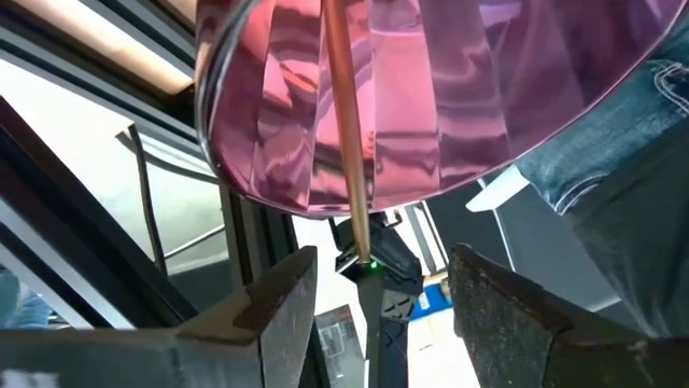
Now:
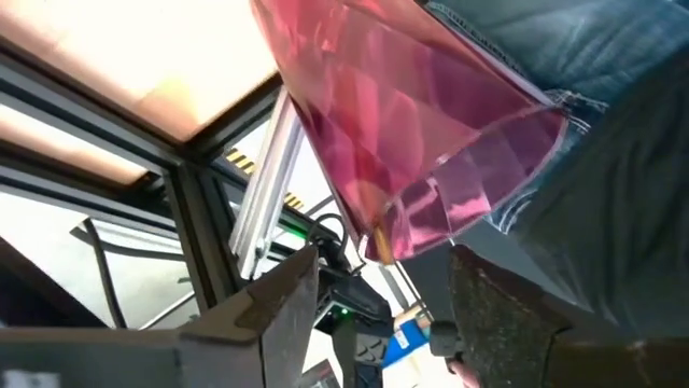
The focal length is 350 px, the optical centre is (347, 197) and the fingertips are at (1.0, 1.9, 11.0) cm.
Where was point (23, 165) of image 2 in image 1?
[69, 55]
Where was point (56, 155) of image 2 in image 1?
[101, 49]
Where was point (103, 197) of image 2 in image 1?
[149, 105]
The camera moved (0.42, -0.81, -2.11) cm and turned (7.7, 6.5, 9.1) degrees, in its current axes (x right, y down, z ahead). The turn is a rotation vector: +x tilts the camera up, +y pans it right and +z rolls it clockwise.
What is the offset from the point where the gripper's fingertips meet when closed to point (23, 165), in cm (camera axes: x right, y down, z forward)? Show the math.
Same point in image 1: (69, 55)
Lens distortion: small
Corrected for the turn = (69, 55) rotated by (-7.7, -6.5, -9.1) degrees = (-7, 146)
Parallax in x = -7 - 23 = -30 px
Pixels from centre = -7 - 347 = -354 px
Depth = (focal length * move right - pixels from centre * move ahead) / parallax = (350 * 0.42 - (-354) * (-2.11)) / (-30) = (147 - 746.94) / (-30) = -599.94 / (-30) = 20.0 cm
Right of the camera: about -18.8 cm
Down from the camera: about -1.9 cm
Offset = (right, down, depth) - fingertips = (-18.8, -1.9, 20.0) - (1.0, 1.9, 11.0) = (-19.8, -3.8, 9.0) cm
Between the fingers? no
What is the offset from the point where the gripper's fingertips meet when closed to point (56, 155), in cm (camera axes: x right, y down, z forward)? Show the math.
Same point in image 1: (101, 49)
Lens distortion: small
Corrected for the turn = (101, 49) rotated by (-7.7, -6.5, -9.1) degrees = (30, 136)
Parallax in x = 30 - 56 = -26 px
Pixels from centre = 30 - 347 = -317 px
Depth = (focal length * move right - pixels from centre * move ahead) / parallax = (350 * 0.42 - (-317) * (-2.11)) / (-26) = (147 - 668.87) / (-26) = -521.87 / (-26) = 20.1 cm
Right of the camera: about -17.0 cm
Down from the camera: about -2.4 cm
Offset = (right, down, depth) - fingertips = (-17.0, -2.4, 20.1) - (1.0, 1.9, 11.0) = (-18.0, -4.3, 9.1) cm
Between the fingers? no
